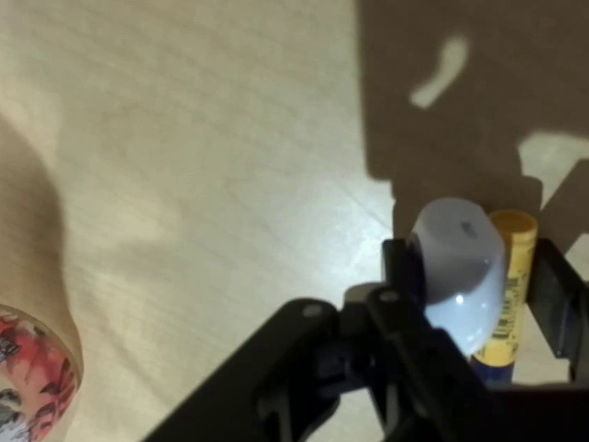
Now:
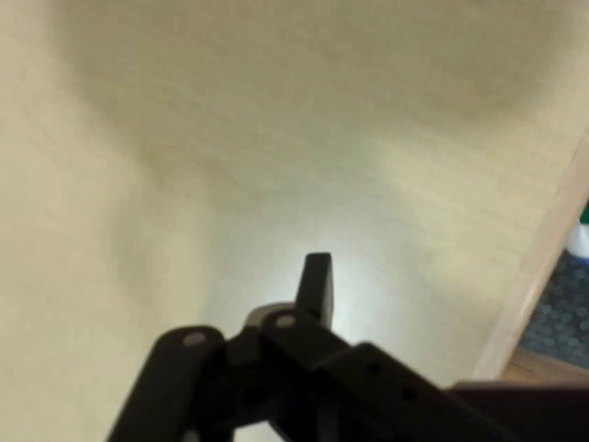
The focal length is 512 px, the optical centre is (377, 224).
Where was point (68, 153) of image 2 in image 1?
[293, 255]
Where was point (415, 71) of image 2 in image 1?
out of view
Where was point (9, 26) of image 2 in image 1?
[193, 1]
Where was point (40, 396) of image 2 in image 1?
out of view
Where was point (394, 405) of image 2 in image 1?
on the gripper
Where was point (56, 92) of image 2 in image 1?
[286, 144]
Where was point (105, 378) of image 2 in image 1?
out of view
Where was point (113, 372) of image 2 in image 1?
out of view
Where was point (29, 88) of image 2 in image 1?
[227, 132]
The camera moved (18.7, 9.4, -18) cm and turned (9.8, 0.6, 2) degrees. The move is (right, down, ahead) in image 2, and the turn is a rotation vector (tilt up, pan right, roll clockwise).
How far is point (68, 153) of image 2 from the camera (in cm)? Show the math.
Match in image 1: (293, 255)
Lens distortion: small
Without the rotation = (293, 255) rotated by (-9.8, -0.6, -2) degrees = (288, 348)
Disparity in x = 288 - 68 = 220 px
Pixels from centre = 288 - 377 = -89 px
Depth = (focal length * move right - pixels from centre * move ahead) / disparity = (512 * 18.7 - (-89) * (-18)) / 220 = (9574.4 - 1602) / 220 = 7972.4 / 220 = 36.2 cm
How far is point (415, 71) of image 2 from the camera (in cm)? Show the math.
Match in image 1: out of view, so can't triangulate
Depth: about 31.6 cm
